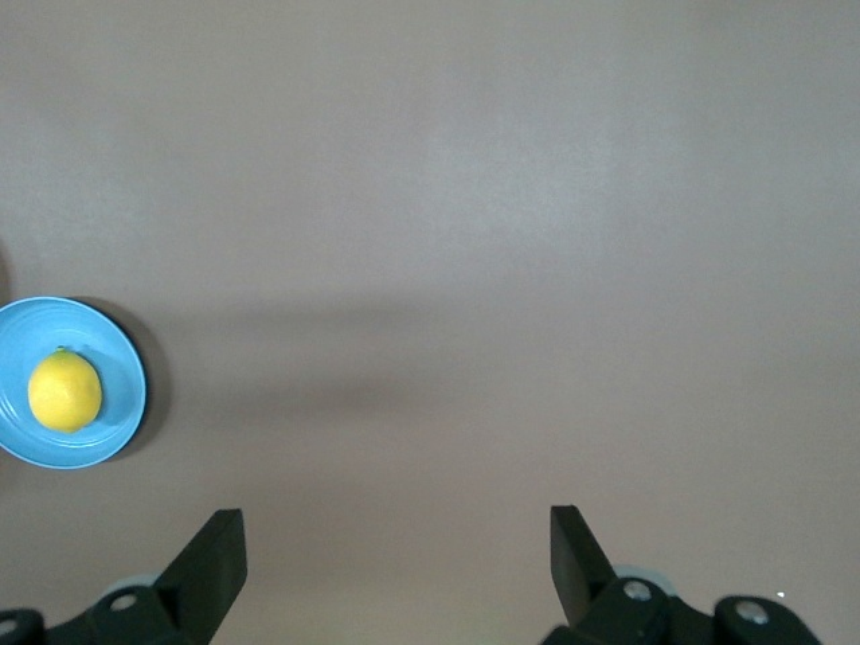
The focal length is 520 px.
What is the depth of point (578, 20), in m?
0.54
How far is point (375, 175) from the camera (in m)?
0.56
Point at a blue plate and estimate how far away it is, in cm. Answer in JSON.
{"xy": [124, 403], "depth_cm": 58.7}
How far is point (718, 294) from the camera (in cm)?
57.8
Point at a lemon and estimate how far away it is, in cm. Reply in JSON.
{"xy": [63, 390], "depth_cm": 54.0}
